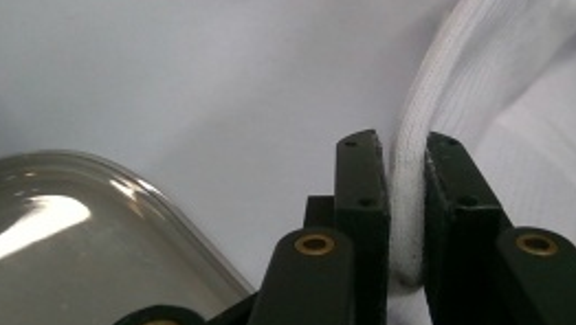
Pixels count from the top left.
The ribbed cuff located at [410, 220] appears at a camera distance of 4 inches.
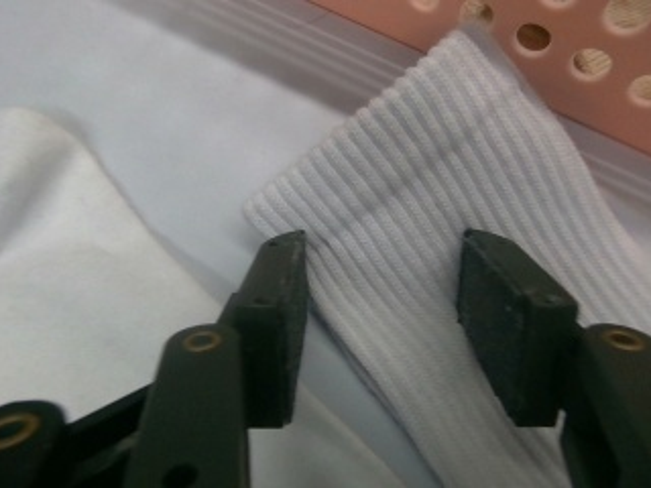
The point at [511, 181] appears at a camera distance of 4 inches.
